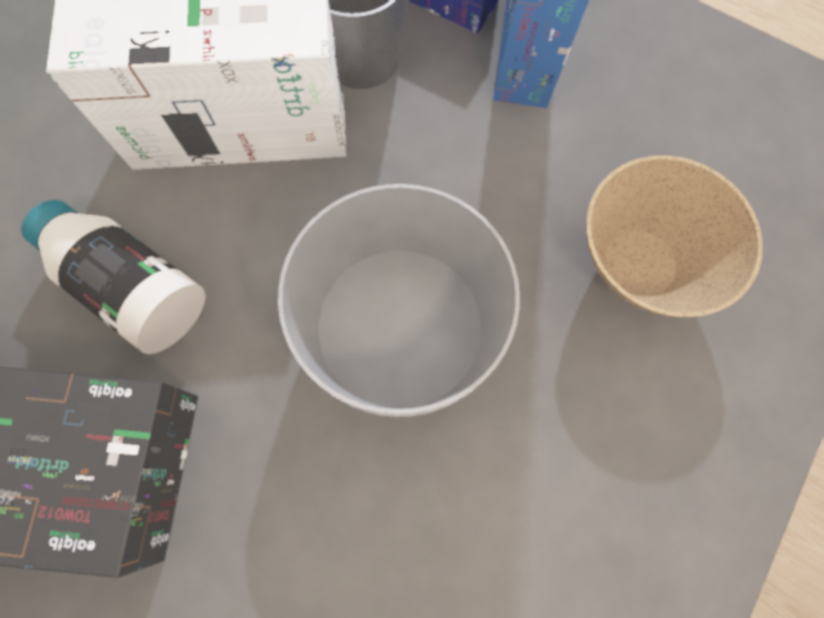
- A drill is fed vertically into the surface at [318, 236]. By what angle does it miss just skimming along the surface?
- 3 deg
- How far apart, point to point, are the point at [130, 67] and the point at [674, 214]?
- 0.305 m
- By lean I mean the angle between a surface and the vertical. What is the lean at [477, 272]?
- 10 deg
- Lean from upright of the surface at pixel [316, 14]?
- 90 deg
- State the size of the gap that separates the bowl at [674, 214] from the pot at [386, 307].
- 0.049 m
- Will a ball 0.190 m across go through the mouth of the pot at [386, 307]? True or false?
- false
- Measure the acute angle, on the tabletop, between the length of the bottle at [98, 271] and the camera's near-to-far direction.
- 57 deg
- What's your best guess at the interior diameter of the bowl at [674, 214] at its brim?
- 0.089 m
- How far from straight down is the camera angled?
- 17 deg
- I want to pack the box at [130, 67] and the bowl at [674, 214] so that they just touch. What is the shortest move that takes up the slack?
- 0.149 m
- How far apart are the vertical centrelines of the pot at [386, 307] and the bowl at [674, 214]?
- 0.151 m
